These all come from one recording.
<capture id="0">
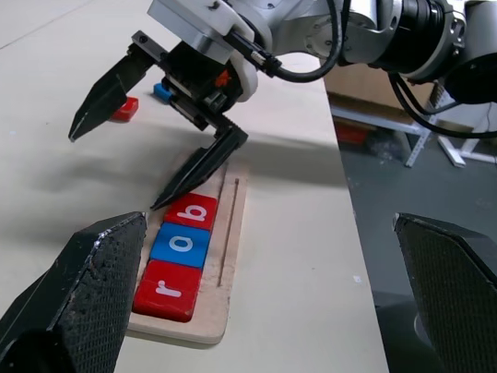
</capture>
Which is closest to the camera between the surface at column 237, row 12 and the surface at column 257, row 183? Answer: the surface at column 237, row 12
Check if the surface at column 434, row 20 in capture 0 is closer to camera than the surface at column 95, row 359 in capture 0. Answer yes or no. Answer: no
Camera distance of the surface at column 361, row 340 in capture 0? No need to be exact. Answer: 0.21 m
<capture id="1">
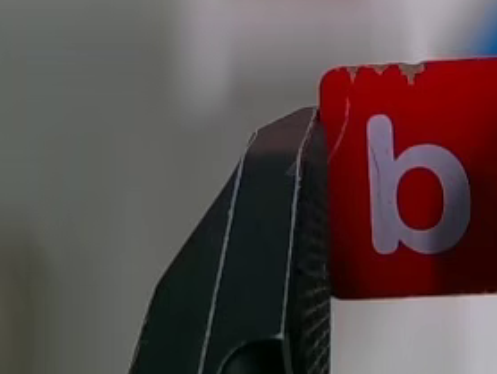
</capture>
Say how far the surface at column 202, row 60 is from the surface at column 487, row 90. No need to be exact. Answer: 0.09 m
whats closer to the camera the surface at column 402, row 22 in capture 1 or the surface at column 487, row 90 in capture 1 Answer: the surface at column 487, row 90 in capture 1
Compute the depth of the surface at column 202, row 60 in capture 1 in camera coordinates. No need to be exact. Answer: 0.16 m
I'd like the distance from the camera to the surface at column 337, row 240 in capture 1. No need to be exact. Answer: 0.09 m
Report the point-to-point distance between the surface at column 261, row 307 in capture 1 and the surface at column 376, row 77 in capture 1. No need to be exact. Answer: 0.04 m
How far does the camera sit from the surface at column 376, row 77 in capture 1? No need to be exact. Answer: 0.09 m
